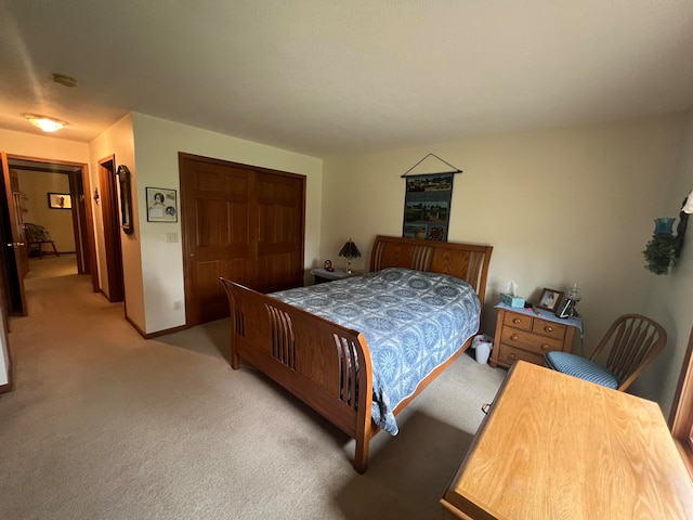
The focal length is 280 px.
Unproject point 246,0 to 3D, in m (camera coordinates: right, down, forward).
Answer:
(-0.45, -1.15, 1.26)

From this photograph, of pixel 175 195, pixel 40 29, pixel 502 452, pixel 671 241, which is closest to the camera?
pixel 502 452

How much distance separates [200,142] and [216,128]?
0.83ft

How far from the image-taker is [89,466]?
1.61m

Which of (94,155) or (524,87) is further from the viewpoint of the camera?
(94,155)

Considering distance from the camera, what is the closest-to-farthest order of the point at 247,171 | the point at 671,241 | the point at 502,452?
the point at 502,452 → the point at 671,241 → the point at 247,171

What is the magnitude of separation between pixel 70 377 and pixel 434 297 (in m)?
3.32

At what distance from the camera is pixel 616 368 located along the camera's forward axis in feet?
6.67

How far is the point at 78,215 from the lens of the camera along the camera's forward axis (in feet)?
16.9

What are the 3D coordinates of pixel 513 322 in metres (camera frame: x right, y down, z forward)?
(1.60, 0.60, 2.71)

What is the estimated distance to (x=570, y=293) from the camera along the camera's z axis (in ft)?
8.53

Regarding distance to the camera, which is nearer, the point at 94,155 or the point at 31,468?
the point at 31,468

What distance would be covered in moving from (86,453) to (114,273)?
3.27m

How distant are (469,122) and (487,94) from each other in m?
0.63

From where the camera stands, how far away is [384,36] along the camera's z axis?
4.84 feet

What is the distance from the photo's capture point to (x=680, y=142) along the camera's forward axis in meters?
2.23

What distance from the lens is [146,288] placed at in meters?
3.07

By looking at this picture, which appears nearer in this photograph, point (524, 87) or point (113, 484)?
point (113, 484)

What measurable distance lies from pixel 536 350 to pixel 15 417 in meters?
4.08

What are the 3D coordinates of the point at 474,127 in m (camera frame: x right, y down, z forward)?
(1.28, -1.32, 2.82)

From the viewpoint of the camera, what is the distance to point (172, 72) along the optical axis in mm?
1927

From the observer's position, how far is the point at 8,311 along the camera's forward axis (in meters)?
3.59

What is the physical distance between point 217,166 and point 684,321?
4.28m
